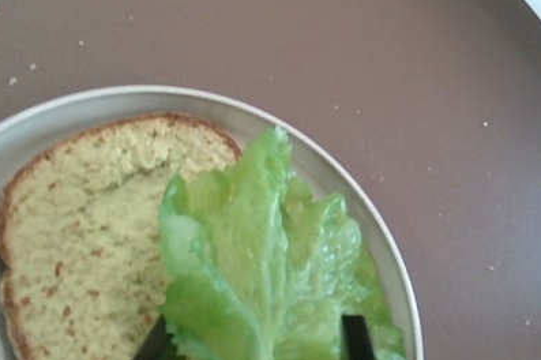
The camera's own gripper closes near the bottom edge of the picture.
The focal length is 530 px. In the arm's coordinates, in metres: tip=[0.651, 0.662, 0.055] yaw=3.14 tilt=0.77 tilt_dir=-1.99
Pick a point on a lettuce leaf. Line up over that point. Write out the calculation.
Lettuce leaf: at (269, 326)
Going straight down, the gripper lands at: (265, 344)
Error right in the image: about -0.006 m
Error up in the image: about 0.000 m
Image right, in the arm's axes = (cos(yaw), sin(yaw)) = (cos(3.14), sin(3.14)) = (-1.000, 0.002)
Image up, in the arm's axes = (-sin(yaw), cos(yaw)) = (-0.002, -1.000)
Move = error right * image right + error up * image up = -0.006 * (-1.000, 0.002) + 0.000 * (-0.002, -1.000) = (0.006, 0.000) m
New position = tip + move = (0.651, 0.662) + (0.006, 0.000) = (0.657, 0.662) m
Length of the move = sqrt(0.006^2 + 0.000^2) = 0.006 m
Already lined up (within 0.02 m)? 0.006 < 0.02, so yes
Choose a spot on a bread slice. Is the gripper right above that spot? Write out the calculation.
Bread slice: at (85, 254)
Going straight down, the gripper lands at: (265, 344)
Error right in the image: about -0.058 m
Error up in the image: about 0.035 m
Image right, in the arm's axes = (cos(yaw), sin(yaw)) = (cos(3.14), sin(3.14)) = (-1.000, 0.002)
Image up, in the arm's axes = (-sin(yaw), cos(yaw)) = (-0.002, -1.000)
Move = error right * image right + error up * image up = -0.058 * (-1.000, 0.002) + 0.035 * (-0.002, -1.000) = (0.058, -0.035) m
New position = tip + move = (0.651, 0.662) + (0.058, -0.035) = (0.709, 0.627) m
Length of the move = sqrt(0.058^2 + (-0.035)^2) = 0.068 m
Lined up (within 0.02 m)? 0.068 >= 0.02, so no
